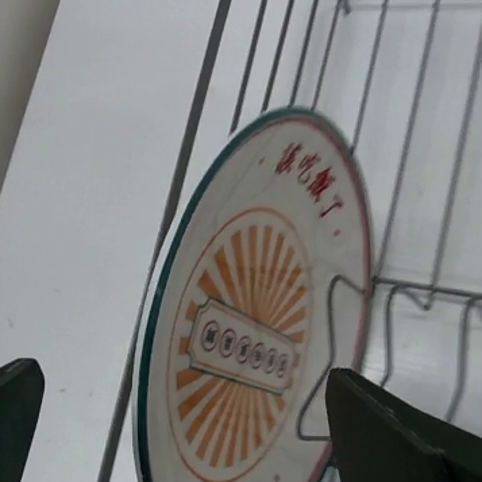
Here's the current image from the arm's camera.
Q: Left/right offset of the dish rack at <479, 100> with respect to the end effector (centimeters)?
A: Roughly 17.7 centimeters to the right.
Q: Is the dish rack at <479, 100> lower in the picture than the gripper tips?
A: No.
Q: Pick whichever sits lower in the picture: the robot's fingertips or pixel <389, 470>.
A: In the picture, pixel <389, 470> appears lower than the robot's fingertips.
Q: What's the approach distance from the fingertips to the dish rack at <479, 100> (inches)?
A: 9.1 inches along the approach axis.
